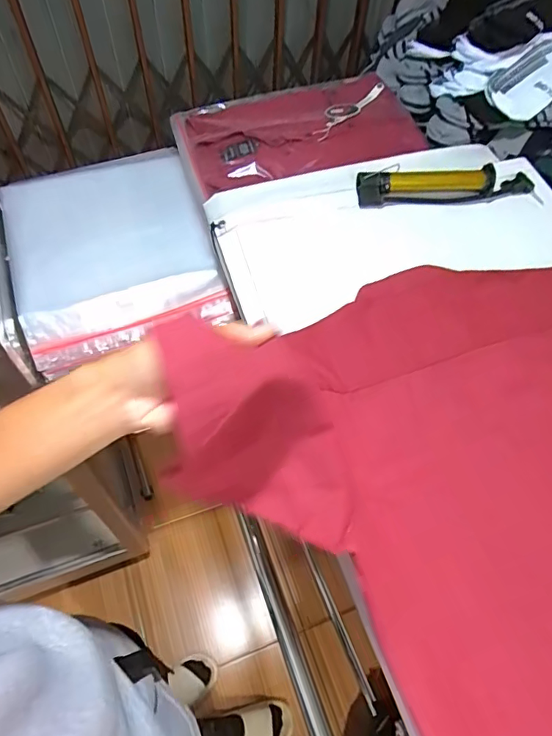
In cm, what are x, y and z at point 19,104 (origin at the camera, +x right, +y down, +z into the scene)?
(-75.8, -77.7, 148.9)

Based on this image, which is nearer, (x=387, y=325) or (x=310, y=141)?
(x=387, y=325)

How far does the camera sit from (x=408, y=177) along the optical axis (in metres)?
0.681

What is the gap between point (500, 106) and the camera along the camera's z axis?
0.728 metres

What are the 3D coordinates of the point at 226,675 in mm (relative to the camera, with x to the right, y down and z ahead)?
(-122, 757, 1243)

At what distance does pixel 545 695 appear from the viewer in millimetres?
456

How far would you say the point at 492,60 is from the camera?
2.466 ft

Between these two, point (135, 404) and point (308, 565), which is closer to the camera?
point (135, 404)

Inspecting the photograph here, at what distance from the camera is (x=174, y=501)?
1463mm

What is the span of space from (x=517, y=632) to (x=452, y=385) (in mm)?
247

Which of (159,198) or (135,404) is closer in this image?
(135,404)

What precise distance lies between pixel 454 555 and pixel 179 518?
1.085m

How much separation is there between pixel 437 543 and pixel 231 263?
1.427 feet

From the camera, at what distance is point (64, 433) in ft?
1.174

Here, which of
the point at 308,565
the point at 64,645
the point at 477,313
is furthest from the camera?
the point at 308,565

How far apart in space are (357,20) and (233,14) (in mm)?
398

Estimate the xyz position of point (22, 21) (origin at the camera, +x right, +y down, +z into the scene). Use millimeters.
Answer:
(-616, -840, 1224)

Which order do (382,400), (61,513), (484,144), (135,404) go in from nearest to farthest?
(135,404) → (382,400) → (484,144) → (61,513)

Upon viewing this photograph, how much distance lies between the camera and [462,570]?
0.505 meters

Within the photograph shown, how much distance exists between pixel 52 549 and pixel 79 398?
1.056m

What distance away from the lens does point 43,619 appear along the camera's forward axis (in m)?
0.457

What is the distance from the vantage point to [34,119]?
5.041ft

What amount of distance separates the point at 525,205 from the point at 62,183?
2.319ft
